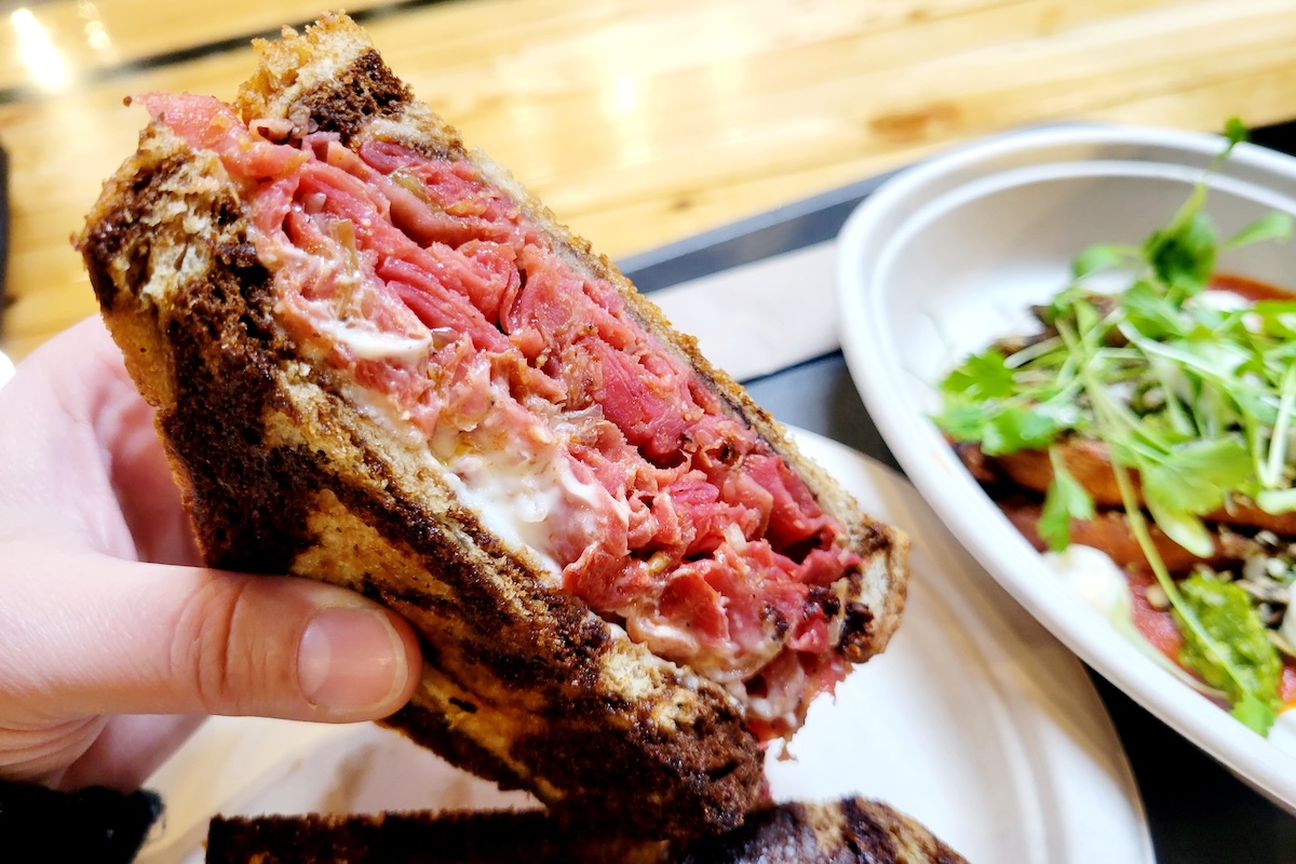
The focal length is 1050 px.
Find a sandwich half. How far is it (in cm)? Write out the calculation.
Position in the image: (478, 443)
Opposite edges: (142, 99), (790, 734)
Span in the image = √((790 − 142)² + (734 − 99)²) = 907 px
Real span ≈ 12.2 cm
Depth = focal length × real span / span in the image = 1050 × 12.2 / 907 = 14.1 cm
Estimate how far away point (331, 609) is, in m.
0.14
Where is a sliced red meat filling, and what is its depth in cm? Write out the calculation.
Position in the image: (549, 407)
Opposite edges: (149, 96), (838, 676)
Span in the image = √((838 − 149)² + (676 − 96)²) = 901 px
Real span ≈ 12.5 cm
Depth = focal length × real span / span in the image = 1050 × 12.5 / 901 = 14.6 cm
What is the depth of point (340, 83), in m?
0.14
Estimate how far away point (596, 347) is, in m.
0.15
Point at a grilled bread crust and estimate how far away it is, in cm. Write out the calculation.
Position in the image: (401, 501)
Opposite edges: (129, 164), (725, 825)
Span in the image = √((725 − 129)² + (825 − 164)²) = 890 px
Real span ≈ 11.6 cm
Depth = focal length × real span / span in the image = 1050 × 11.6 / 890 = 13.7 cm
